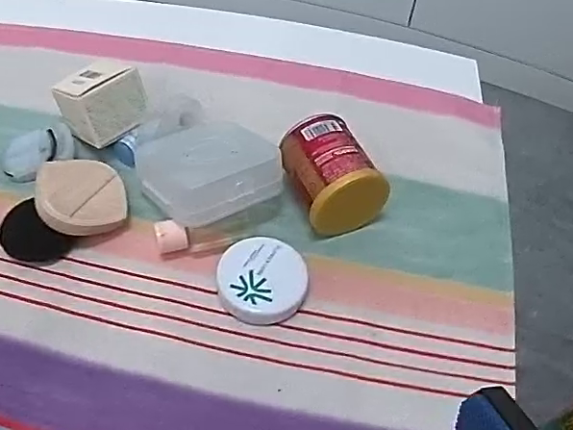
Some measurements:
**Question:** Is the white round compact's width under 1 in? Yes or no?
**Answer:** No

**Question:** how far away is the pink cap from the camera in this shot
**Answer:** Its depth is about 14.6 in.

